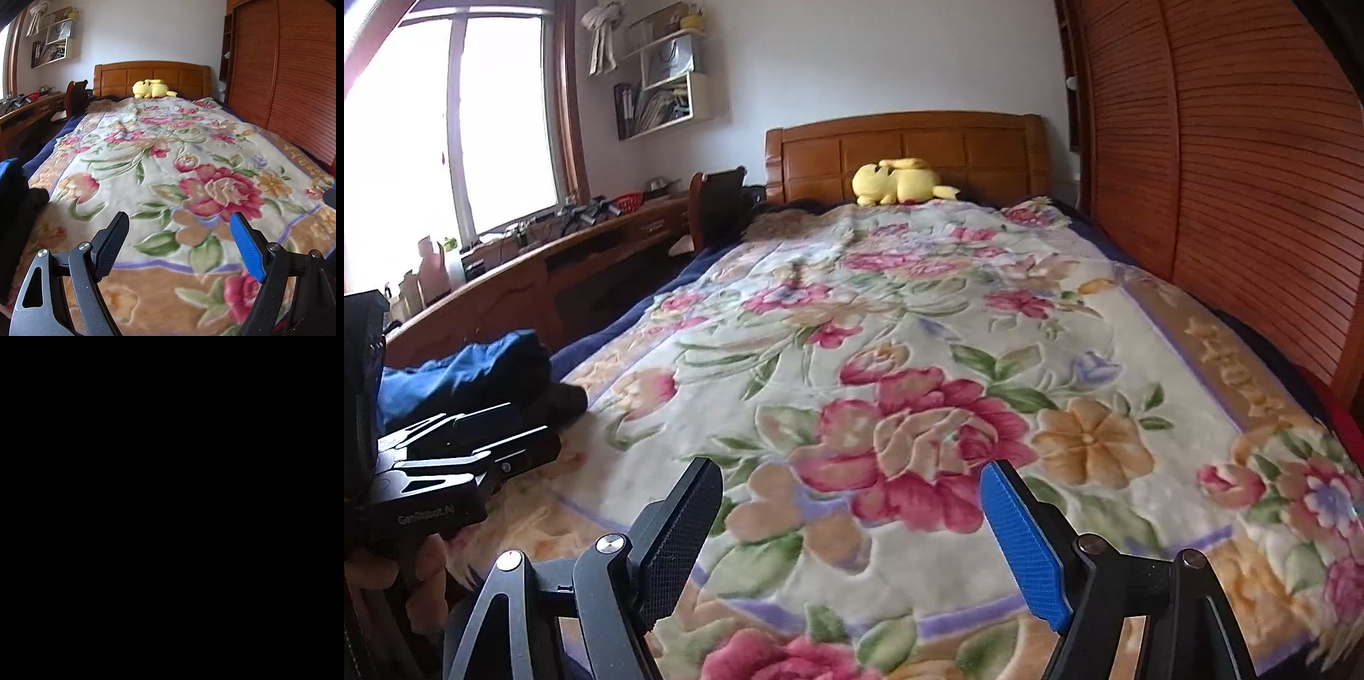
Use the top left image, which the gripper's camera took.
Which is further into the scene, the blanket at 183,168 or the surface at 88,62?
I think the surface at 88,62.

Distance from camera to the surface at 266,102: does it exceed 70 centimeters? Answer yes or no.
yes

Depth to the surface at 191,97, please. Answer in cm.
About 185.0 centimeters from the camera.

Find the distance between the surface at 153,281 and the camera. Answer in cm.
22.5 centimeters, roughly.

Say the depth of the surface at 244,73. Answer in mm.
Roughly 1235 millimeters from the viewpoint.

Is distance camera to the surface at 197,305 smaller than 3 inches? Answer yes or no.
no

